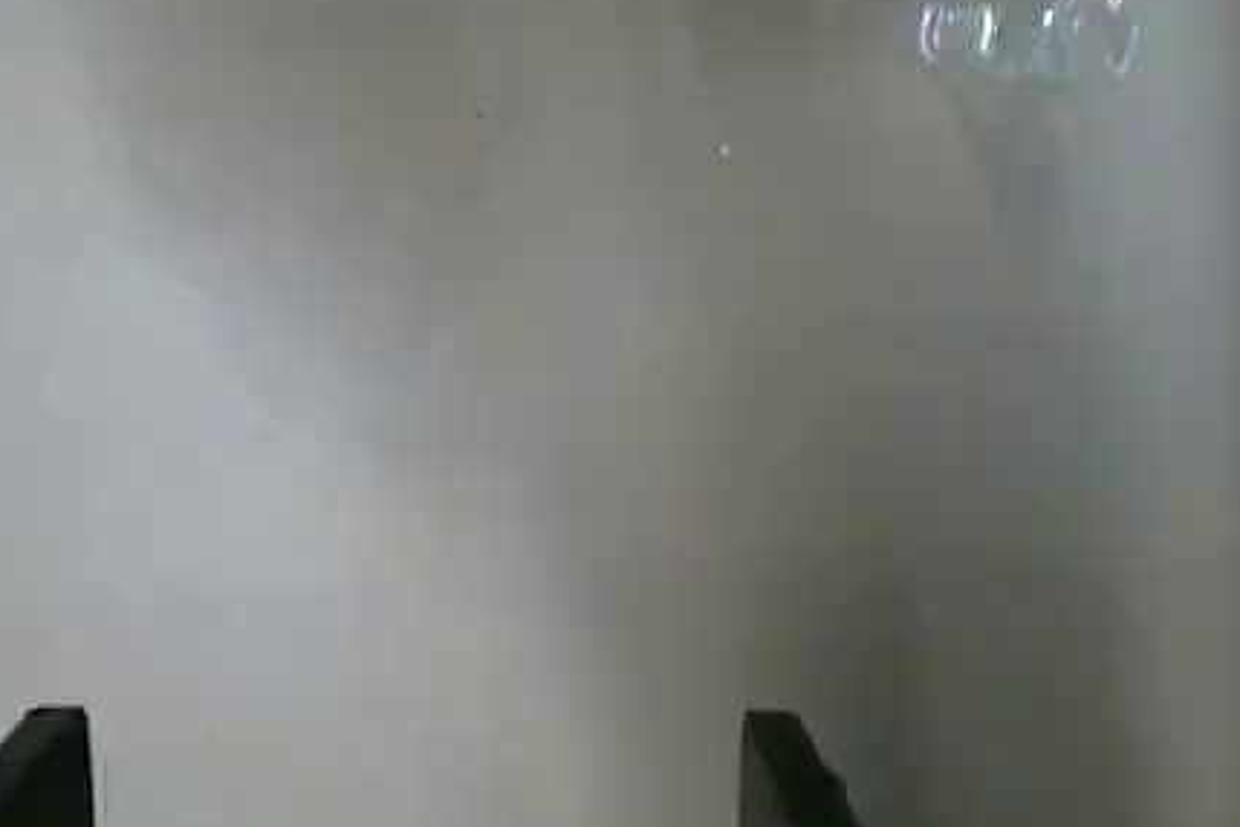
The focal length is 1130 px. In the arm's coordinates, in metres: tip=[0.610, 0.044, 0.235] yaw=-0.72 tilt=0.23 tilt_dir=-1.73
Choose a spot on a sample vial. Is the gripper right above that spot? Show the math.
Sample vial: pixel (1027, 36)
Going straight down, the gripper lands at: (380, 298)
Gap right in the image ~ 0.220 m
Gap up in the image ~ 0.083 m
Image right, in the arm's axes = (cos(yaw), sin(yaw)) = (cos(-0.72), sin(-0.72)) = (0.752, -0.659)
Image up, in the arm's axes = (-sin(yaw), cos(yaw)) = (0.659, 0.752)
Move = gap right * image right + gap up * image up = 0.220 * (0.752, -0.659) + 0.083 * (0.659, 0.752) = (0.220, -0.083) m
Target = tip + move = (0.610, 0.044) + (0.220, -0.083) = (0.830, -0.039) m
Length of the move = sqrt(0.220**2 + (-0.083)**2) = 0.235 m
Lined up (within 0.02 m)? 0.235 >= 0.02, so no
